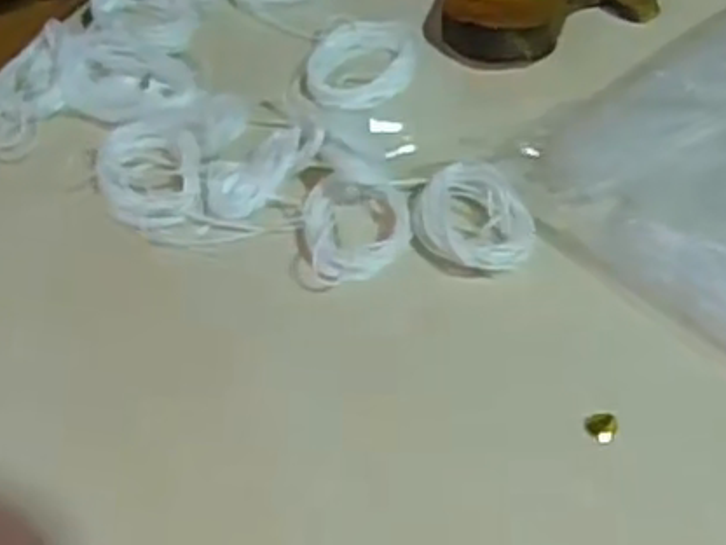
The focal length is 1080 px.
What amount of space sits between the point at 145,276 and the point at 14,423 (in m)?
0.06

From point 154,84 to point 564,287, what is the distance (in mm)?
158

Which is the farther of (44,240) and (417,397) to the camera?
(44,240)

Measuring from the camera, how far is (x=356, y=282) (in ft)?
1.08

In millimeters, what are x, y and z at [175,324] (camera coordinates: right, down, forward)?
(-56, 15, 322)

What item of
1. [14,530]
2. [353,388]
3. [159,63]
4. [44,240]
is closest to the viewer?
[14,530]

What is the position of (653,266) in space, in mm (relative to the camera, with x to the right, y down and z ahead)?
(86, -2, 323)

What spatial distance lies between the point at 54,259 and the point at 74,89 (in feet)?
0.23

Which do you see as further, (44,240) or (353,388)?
(44,240)

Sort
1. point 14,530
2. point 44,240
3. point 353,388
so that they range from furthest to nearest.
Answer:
point 44,240 → point 353,388 → point 14,530

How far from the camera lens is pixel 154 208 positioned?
339 mm

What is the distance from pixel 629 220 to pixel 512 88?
7.5cm

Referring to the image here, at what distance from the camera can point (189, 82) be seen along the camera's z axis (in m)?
0.38

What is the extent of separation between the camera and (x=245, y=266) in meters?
0.33

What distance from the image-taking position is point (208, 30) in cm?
39.5

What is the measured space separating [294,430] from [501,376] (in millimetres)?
61

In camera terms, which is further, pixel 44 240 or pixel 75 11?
pixel 75 11

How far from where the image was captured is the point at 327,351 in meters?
0.32

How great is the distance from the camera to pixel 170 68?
1.248ft

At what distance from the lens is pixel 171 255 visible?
1.099 feet

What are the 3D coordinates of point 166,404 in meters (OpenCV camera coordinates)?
(-0.055, 0.037, 0.303)

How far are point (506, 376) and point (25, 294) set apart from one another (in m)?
0.15

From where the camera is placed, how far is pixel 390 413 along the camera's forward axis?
0.30 metres
